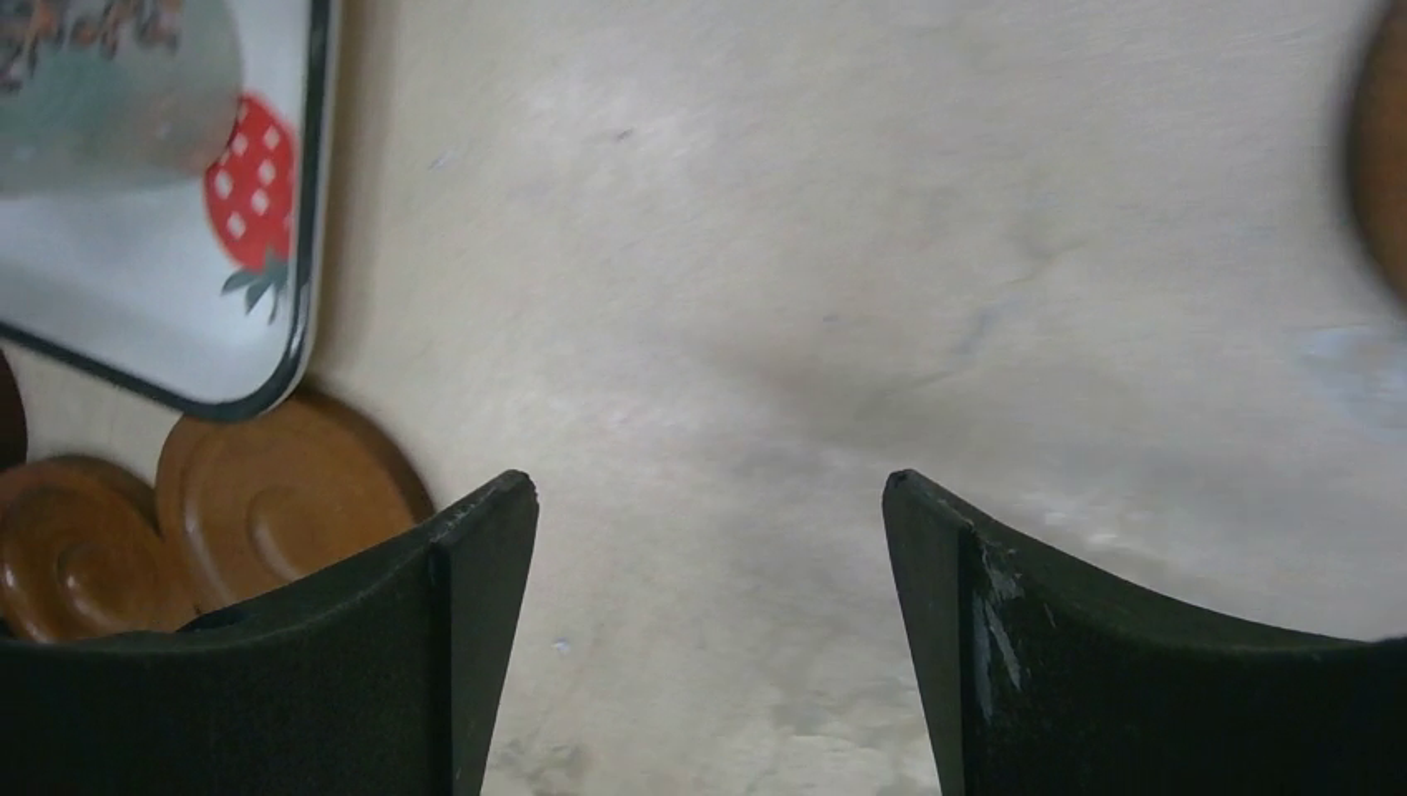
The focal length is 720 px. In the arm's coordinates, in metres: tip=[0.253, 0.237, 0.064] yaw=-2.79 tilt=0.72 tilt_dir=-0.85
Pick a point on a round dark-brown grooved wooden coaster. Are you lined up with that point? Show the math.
Round dark-brown grooved wooden coaster: pixel (291, 488)
Spot straight below the gripper: (767, 425)
Error right in the picture ≈ -0.158 m
Error up in the picture ≈ -0.029 m
Picture right, in the arm's axes = (cos(yaw), sin(yaw)) = (cos(-2.79), sin(-2.79)) = (-0.939, -0.344)
Picture up, in the arm's axes = (-sin(yaw), cos(yaw)) = (0.344, -0.939)
Move = error right × picture right + error up × picture up = -0.158 × (-0.939, -0.344) + (-0.029) × (0.344, -0.939) = (0.138, 0.082) m
New position = tip + move = (0.253, 0.237) + (0.138, 0.082) = (0.391, 0.319) m
Distance to move = √(0.138² + 0.082²) = 0.161 m
Lined up (within 0.02 m)? 0.161 ≥ 0.02, so no
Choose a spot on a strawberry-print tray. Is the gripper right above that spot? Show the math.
Strawberry-print tray: pixel (158, 277)
Spot straight below the gripper: (767, 425)
Error right in the picture ≈ -0.200 m
Error up in the picture ≈ 0.039 m
Picture right, in the arm's axes = (cos(yaw), sin(yaw)) = (cos(-2.79), sin(-2.79)) = (-0.939, -0.344)
Picture up, in the arm's axes = (-sin(yaw), cos(yaw)) = (0.344, -0.939)
Move = error right × picture right + error up × picture up = -0.200 × (-0.939, -0.344) + 0.039 × (0.344, -0.939) = (0.201, 0.032) m
New position = tip + move = (0.253, 0.237) + (0.201, 0.032) = (0.454, 0.269) m
Distance to move = √(0.201² + 0.032²) = 0.204 m
Lined up (within 0.02 m)? 0.204 ≥ 0.02, so no
